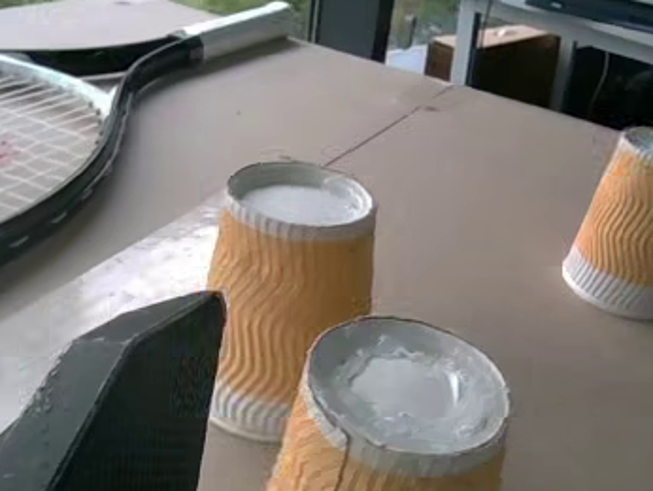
- checking depth order, the spot at pixel (157, 465) or the spot at pixel (306, 204) nearer the camera?
- the spot at pixel (157, 465)
- checking depth order, the spot at pixel (125, 259) or the spot at pixel (468, 23) nearer the camera?
- the spot at pixel (125, 259)
- checking depth order, the spot at pixel (212, 333) or the spot at pixel (236, 197) nearer the camera?
- the spot at pixel (212, 333)
- How far do you reckon the spot at pixel (212, 333) is from the spot at pixel (468, 23)?
- around 1377 mm
- Work out how far the spot at pixel (125, 259) is from the spot at pixel (236, 197).
- around 126 mm
